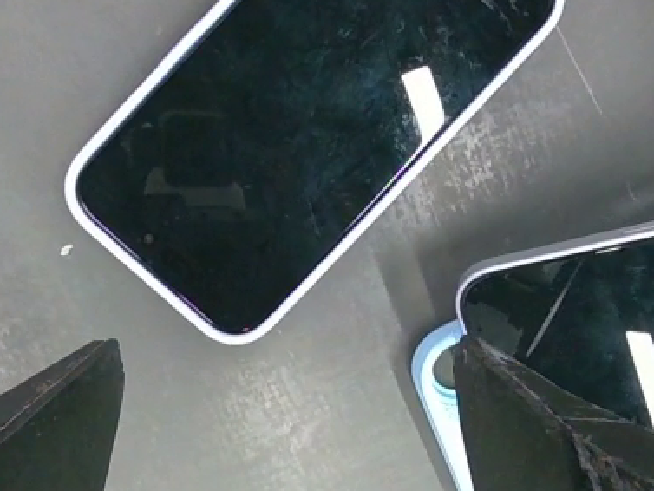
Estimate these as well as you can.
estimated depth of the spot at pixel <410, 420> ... 228 millimeters.
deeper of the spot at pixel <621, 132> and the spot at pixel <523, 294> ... The spot at pixel <621, 132>.
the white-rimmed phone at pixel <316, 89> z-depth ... 197 millimeters.
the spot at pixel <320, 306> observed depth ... 217 millimeters.
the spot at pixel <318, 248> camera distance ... 204 millimeters.
